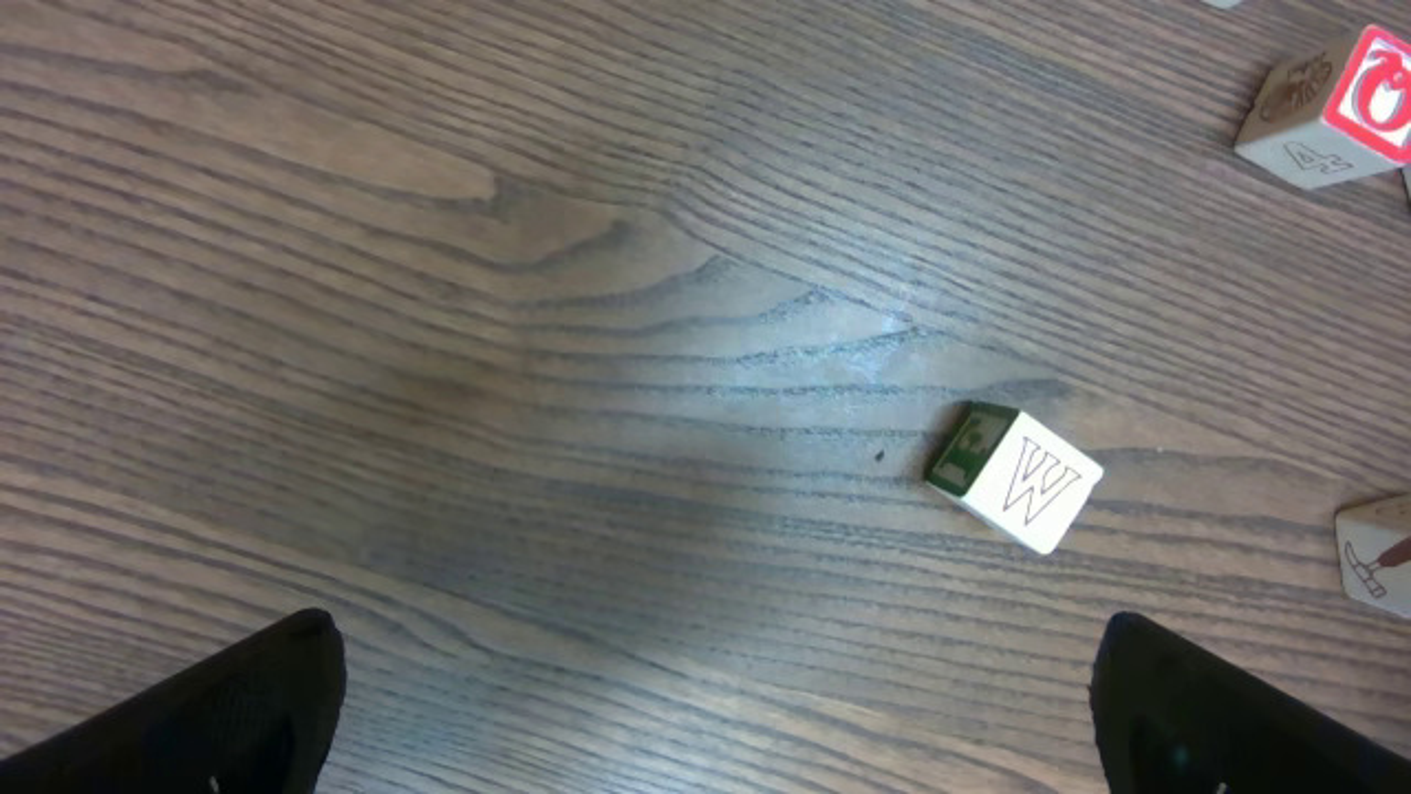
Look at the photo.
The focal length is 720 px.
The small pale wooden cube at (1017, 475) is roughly 4 cm across.
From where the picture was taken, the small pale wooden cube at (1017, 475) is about 20 cm away.
